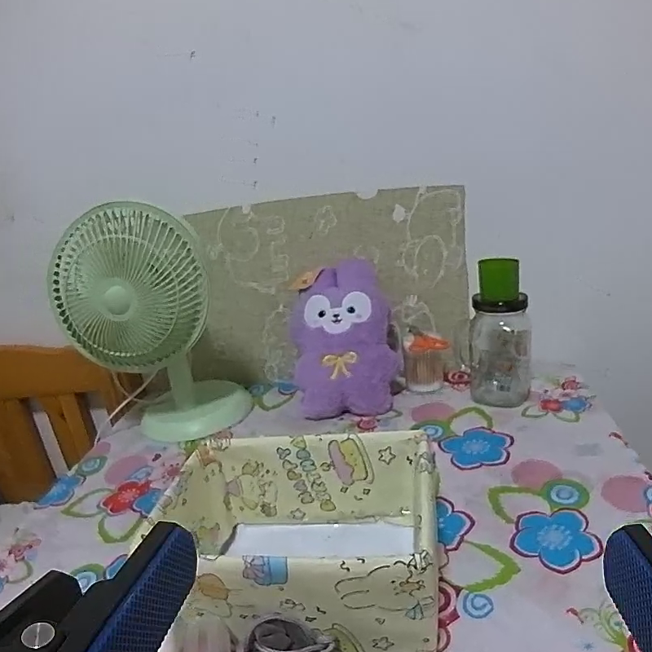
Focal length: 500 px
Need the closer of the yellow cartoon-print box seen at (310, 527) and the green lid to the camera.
the yellow cartoon-print box

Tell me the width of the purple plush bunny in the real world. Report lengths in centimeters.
12.6 cm

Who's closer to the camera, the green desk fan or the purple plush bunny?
the green desk fan

